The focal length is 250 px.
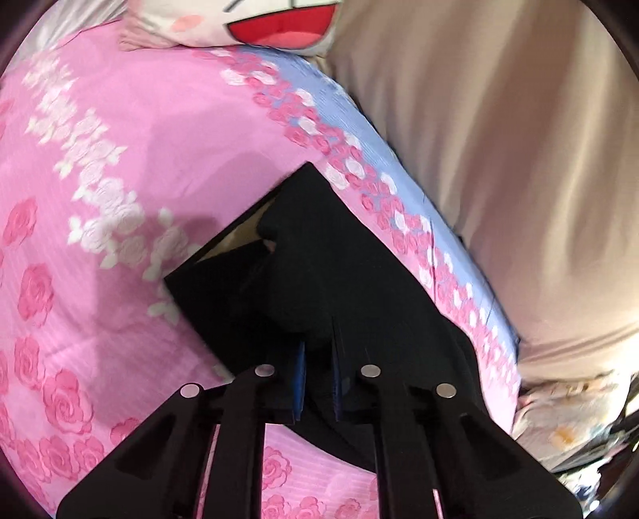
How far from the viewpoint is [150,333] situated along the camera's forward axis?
121 mm

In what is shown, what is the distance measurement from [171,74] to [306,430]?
0.38m

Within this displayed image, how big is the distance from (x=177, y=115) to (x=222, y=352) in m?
0.22

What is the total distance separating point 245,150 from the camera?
217mm

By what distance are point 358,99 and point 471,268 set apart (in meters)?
0.44

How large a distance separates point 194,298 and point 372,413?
12.3 cm

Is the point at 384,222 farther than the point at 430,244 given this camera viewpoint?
No

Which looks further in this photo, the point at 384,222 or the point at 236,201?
the point at 384,222

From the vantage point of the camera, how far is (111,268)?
11.5 centimetres

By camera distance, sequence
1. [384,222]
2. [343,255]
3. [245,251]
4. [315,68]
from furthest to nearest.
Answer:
[315,68], [384,222], [343,255], [245,251]

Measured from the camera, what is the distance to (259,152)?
22.9cm

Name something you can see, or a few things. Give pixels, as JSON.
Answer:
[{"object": "cartoon pillow", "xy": [255, 24]}]

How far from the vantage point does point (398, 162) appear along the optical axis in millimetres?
442

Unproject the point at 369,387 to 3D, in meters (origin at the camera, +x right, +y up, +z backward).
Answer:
(0.016, -0.040, -0.068)

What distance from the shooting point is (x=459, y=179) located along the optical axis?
0.38 m

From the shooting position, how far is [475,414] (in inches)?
1.92

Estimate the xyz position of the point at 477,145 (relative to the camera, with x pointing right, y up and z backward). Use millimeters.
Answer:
(264, 190, -311)

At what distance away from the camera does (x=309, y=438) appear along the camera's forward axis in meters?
0.15
